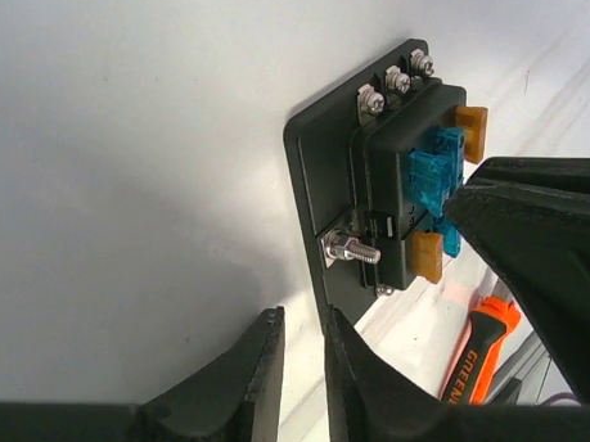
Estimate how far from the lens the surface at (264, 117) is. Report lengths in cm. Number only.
12.6
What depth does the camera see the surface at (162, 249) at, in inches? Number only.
4.4
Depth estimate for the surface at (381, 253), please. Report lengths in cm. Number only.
16.4
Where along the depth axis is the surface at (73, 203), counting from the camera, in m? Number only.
0.093
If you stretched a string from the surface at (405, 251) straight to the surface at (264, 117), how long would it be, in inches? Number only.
2.6
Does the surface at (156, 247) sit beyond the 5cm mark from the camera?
yep
